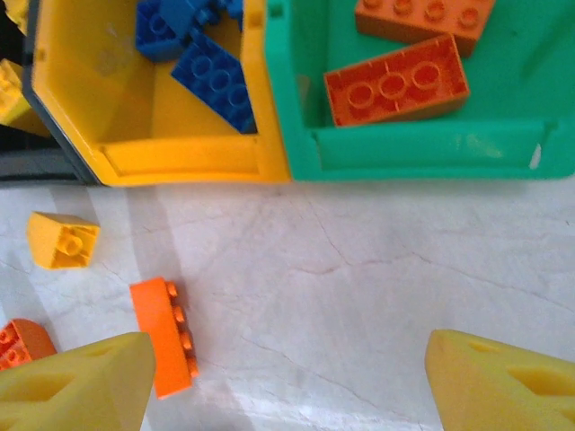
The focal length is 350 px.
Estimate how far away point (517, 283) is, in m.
0.172
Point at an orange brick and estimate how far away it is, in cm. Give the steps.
Pixel: (410, 21)
Edges: (357, 28), (483, 28)
Size in the image = 483 - 357 = 126 px
True size ≈ 6.3 cm
Depth = focal length × true size / size in the image = 350 × 6.3 / 126 = 17.5 cm
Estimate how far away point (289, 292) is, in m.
0.207
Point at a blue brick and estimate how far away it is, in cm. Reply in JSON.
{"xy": [207, 69], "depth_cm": 20.8}
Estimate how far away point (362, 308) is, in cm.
19.3
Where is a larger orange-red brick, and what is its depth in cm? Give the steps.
Pixel: (418, 81)
Edges: (332, 110), (461, 68)
Size in the image = √((461 - 332)² + (110 - 68)²) = 136 px
True size ≈ 6.3 cm
Depth = focal length × true size / size in the image = 350 × 6.3 / 136 = 16.2 cm
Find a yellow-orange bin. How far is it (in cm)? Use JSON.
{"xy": [137, 126], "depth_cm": 22.8}
